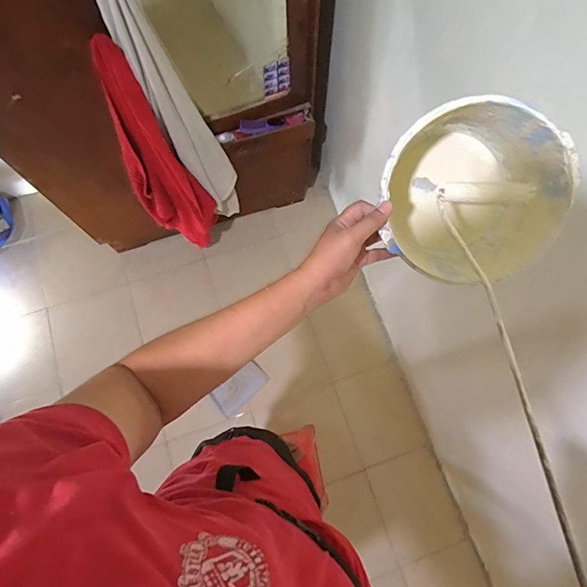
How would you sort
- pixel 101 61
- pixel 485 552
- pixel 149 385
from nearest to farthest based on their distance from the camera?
pixel 149 385 → pixel 101 61 → pixel 485 552

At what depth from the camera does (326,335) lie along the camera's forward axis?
73.63 inches

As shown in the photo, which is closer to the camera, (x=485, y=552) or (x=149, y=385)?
(x=149, y=385)

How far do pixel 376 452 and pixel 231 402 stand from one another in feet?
2.252

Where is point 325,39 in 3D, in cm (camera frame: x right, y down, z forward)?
(11.9, -92.4, 145.8)

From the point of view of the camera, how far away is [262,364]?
1866 mm

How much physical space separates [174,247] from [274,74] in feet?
3.319

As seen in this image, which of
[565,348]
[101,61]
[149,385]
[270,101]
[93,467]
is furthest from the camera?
[270,101]

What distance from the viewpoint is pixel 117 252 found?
78.56 inches

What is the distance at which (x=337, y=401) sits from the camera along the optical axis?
182.9cm

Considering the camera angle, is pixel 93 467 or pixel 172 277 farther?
pixel 172 277

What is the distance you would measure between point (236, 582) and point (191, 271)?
75.05 inches

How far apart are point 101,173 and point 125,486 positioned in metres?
1.591

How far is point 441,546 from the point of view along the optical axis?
164.4 cm

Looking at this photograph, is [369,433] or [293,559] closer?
[293,559]

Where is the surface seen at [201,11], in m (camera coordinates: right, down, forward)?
(-0.350, -1.082, 1.550)

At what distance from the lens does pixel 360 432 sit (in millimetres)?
1777

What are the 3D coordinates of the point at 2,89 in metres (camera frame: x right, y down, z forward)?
(-0.749, -0.525, 1.050)

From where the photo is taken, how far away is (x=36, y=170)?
1.415m

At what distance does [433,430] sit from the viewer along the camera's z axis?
1.656 metres

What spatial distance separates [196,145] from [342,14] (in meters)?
0.659

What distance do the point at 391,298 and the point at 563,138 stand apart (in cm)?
131.8

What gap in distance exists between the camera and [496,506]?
4.822 feet
